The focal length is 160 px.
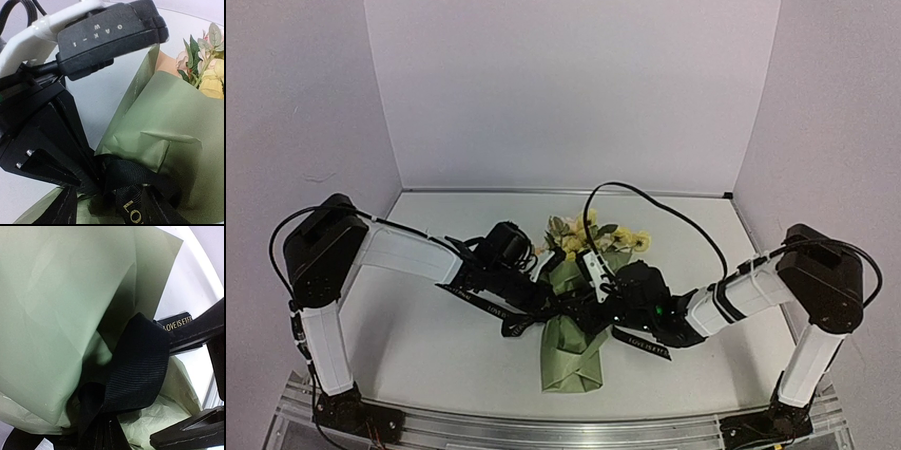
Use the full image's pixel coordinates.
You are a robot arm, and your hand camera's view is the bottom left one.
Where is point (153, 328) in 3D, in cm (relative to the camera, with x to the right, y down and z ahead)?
(2.1, -0.5, 8.1)

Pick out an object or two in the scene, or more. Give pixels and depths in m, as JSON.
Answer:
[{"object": "ribbon", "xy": [140, 361], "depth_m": 0.073}, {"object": "olive paper", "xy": [42, 309], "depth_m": 0.046}]

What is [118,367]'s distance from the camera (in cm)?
7.2

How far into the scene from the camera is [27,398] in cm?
5.1

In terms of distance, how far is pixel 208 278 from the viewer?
380mm

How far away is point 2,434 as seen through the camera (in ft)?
0.316

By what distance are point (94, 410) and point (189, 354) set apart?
0.225 meters

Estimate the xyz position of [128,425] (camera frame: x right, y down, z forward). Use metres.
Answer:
(0.011, 0.059, 0.099)

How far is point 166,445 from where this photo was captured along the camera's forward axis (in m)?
0.071

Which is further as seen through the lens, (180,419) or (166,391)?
(166,391)

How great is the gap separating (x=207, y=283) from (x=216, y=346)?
0.342m

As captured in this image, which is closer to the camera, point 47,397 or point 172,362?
point 47,397

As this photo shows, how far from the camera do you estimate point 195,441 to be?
66 millimetres

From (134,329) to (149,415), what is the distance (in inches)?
2.61

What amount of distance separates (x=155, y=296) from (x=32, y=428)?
11.0 centimetres

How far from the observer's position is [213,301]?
0.366 metres

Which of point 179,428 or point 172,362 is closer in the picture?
point 179,428

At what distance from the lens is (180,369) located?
14.6 cm
